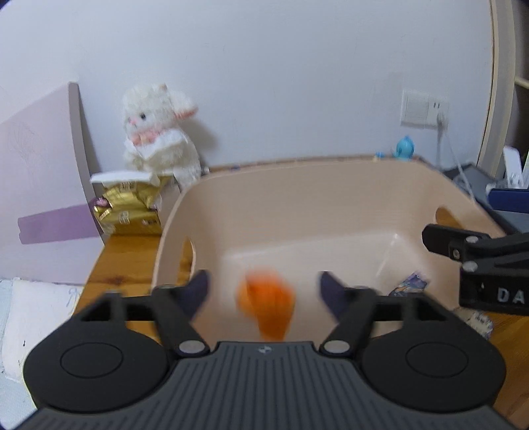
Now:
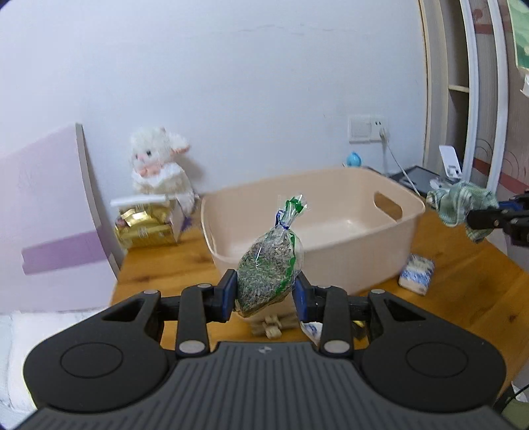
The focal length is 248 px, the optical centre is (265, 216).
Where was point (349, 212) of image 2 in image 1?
[396, 223]
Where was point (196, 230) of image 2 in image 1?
hidden
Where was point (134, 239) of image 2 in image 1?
[116, 225]
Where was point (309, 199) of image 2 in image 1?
[342, 198]
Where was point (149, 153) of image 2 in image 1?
[143, 116]
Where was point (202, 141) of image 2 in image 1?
[217, 103]
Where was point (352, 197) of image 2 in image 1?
[404, 203]
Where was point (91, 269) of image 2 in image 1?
[84, 244]
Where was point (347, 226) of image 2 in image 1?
[391, 242]
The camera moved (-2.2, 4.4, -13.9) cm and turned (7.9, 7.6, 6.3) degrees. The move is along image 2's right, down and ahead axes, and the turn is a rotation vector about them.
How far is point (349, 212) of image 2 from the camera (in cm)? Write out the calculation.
Match in image 1: (396, 223)
Lens distortion: too large to triangulate
Estimated depth ≈ 47.5 cm
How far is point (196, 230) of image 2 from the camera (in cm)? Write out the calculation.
Match in image 1: hidden, so can't triangulate
Estimated depth ≈ 52.5 cm
